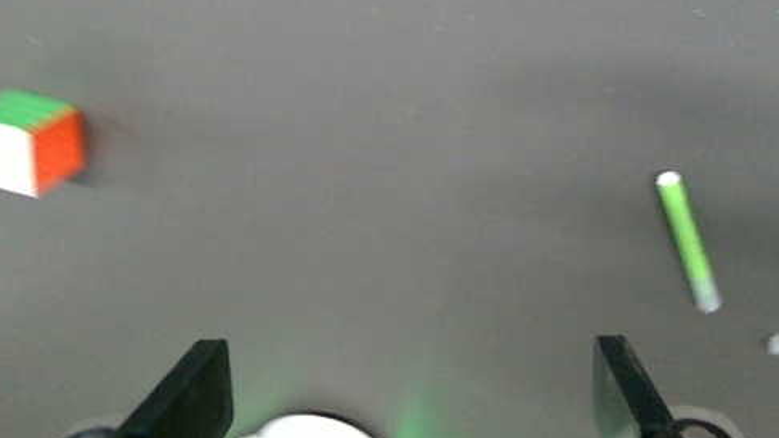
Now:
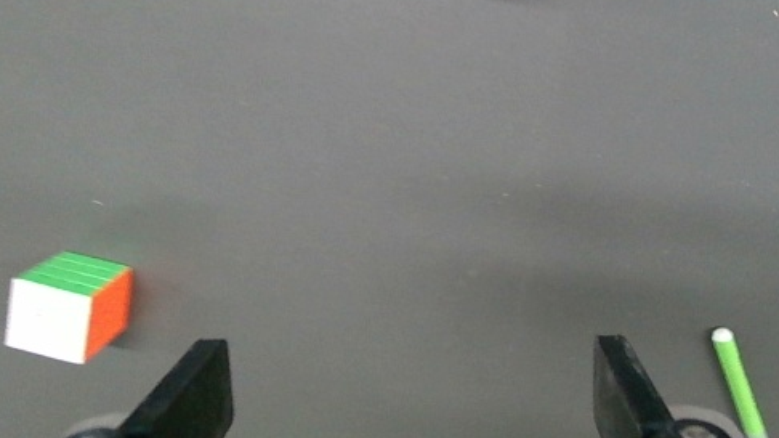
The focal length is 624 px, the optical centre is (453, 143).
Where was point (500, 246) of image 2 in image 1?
[435, 82]
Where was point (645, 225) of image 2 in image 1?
[587, 59]
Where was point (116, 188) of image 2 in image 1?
[49, 26]
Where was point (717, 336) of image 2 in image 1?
[663, 179]
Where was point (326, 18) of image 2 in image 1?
out of view
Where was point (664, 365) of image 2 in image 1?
[608, 207]
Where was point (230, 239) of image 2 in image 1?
[165, 78]
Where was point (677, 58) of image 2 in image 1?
out of view
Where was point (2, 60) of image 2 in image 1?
out of view
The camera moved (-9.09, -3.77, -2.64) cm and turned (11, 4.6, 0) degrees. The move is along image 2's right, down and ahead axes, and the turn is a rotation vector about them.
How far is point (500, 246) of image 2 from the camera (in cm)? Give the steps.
In image 1: (435, 82)
Lens distortion: small
Without the rotation = (435, 82) rotated by (-11, -4.6, 0) degrees = (384, 202)
Parallax in x = 384 − 500 = -116 px
Pixels from centre = 384 − 453 = -69 px
Depth = (focal length × move right − pixels from centre × move ahead) ÷ parallax = (624 × (-9.09) − (-69) × (-2.64)) ÷ (-116) = (-5672.16 − 182.16) ÷ (-116) = -5854.32 ÷ (-116) = 50.5 cm
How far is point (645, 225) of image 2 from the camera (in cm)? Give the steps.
In image 1: (587, 59)
Lens distortion: small
Without the rotation = (587, 59) rotated by (-11, -4.6, 0) degrees = (534, 180)
Parallax in x = 534 − 645 = -111 px
Pixels from centre = 534 − 453 = 81 px
Depth = (focal length × move right − pixels from centre × move ahead) ÷ parallax = (624 × (-9.09) − 81 × (-2.64)) ÷ (-111) = (-5672.16 − (-213.84)) ÷ (-111) = -5458.32 ÷ (-111) = 49.2 cm
